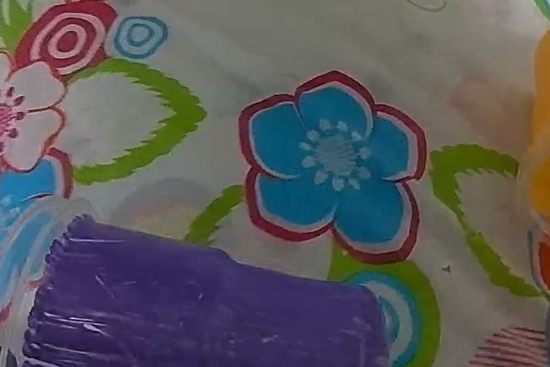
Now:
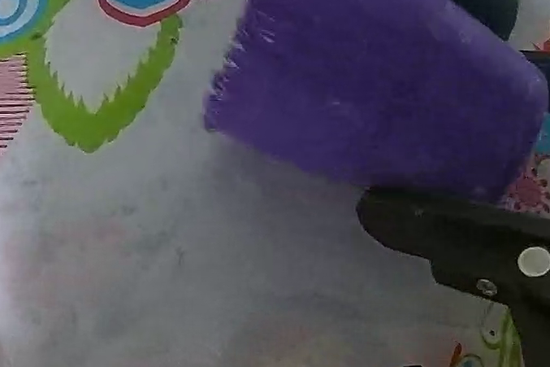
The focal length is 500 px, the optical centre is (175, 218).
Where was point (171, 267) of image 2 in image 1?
out of view
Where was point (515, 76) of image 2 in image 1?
moved
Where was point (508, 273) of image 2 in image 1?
on the gripper
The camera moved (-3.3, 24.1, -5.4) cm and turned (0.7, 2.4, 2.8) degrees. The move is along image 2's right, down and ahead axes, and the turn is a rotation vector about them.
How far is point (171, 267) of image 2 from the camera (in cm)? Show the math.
Match in image 1: out of view, so can't triangulate
Depth ≈ 13.9 cm
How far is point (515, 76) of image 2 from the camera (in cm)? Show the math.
Match in image 1: it moved, so can't triangulate
Depth ≈ 9.2 cm
